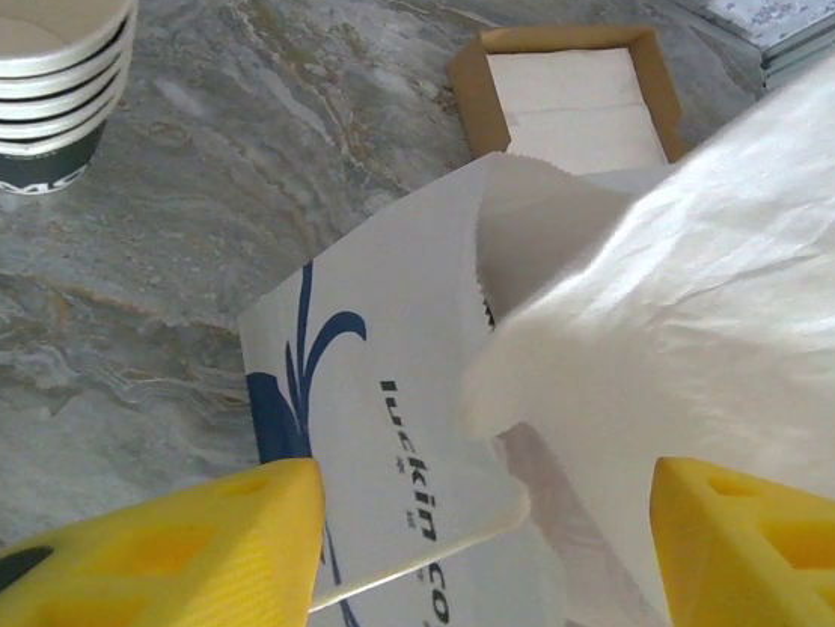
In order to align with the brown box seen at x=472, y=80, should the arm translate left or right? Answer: Left.
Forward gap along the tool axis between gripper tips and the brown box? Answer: Roughly 41.4 cm.
